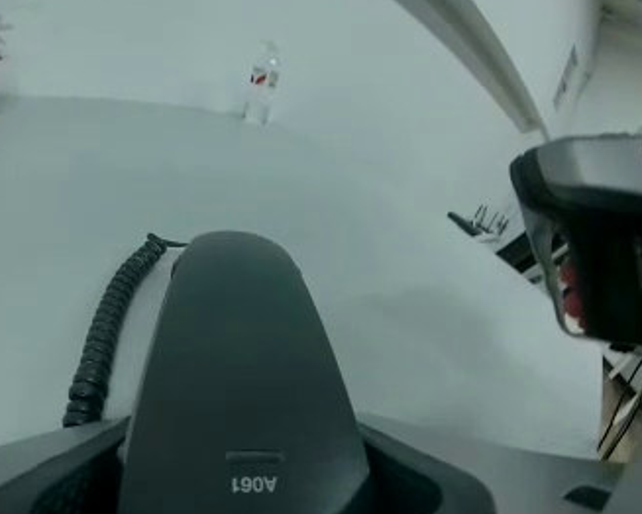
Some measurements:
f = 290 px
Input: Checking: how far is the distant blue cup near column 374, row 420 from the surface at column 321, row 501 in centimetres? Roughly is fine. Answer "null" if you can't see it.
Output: null
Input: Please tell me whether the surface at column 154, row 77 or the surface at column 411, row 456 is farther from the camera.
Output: the surface at column 154, row 77
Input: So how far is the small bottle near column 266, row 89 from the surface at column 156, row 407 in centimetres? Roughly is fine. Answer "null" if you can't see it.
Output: 75 centimeters
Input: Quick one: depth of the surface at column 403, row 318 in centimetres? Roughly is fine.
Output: 25 centimeters
